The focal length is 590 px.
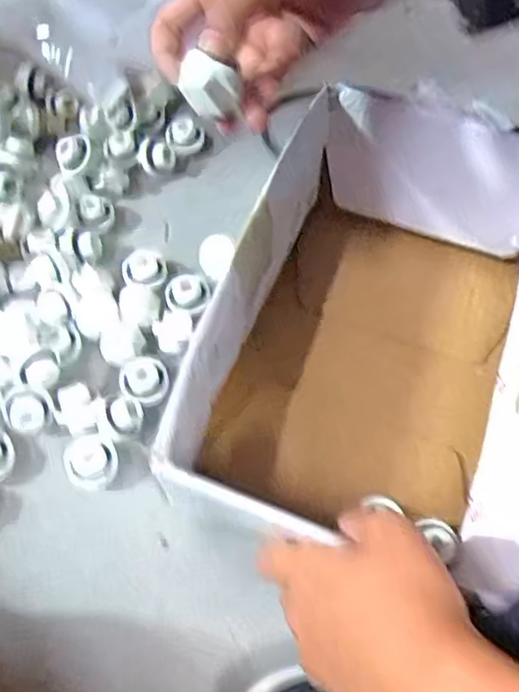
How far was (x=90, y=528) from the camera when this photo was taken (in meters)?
0.382

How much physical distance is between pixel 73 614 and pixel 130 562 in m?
0.044

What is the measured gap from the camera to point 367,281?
0.459m

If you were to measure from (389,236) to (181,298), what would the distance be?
0.578 feet

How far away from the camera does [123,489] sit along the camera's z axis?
391 millimetres

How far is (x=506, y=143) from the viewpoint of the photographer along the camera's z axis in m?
0.396

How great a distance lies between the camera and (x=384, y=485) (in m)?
0.394

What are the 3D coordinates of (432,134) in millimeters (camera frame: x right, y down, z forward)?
(116, -143, 401)

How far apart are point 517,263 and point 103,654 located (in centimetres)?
40.2

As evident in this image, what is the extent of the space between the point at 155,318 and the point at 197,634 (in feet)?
0.694

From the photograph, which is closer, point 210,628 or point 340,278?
point 210,628

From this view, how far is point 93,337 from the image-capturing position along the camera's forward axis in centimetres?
42.4

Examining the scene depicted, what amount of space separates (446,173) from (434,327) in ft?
0.367

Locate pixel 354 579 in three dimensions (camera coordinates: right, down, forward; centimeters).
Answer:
(3.8, 9.3, 23.9)

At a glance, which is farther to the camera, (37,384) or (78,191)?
(78,191)

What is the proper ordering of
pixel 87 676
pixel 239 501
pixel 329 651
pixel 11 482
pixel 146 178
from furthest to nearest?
pixel 146 178 → pixel 11 482 → pixel 87 676 → pixel 239 501 → pixel 329 651

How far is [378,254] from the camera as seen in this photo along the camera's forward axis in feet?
1.546

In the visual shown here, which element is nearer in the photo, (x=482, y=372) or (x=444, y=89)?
(x=482, y=372)

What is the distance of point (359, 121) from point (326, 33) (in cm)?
8.7

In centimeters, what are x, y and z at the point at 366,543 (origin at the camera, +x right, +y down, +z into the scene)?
(4.5, 8.3, 25.3)

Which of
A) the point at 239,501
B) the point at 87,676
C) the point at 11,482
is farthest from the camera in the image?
the point at 11,482

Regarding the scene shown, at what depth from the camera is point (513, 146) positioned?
0.397 meters

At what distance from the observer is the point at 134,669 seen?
0.353 metres
